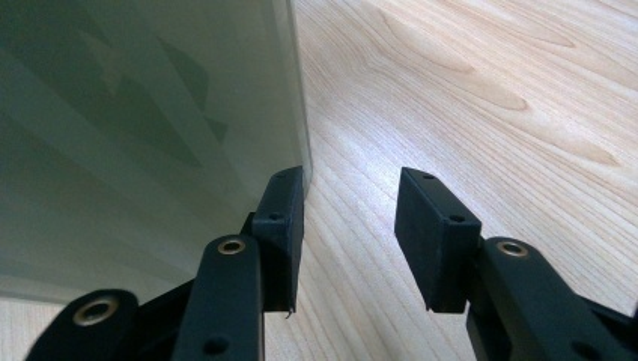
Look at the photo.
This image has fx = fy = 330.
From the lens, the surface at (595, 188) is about 16 cm away.
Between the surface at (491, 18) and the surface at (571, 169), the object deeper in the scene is the surface at (491, 18).
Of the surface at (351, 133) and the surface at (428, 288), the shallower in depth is the surface at (428, 288).
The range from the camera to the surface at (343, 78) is 22 cm.
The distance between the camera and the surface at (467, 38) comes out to 23 cm.
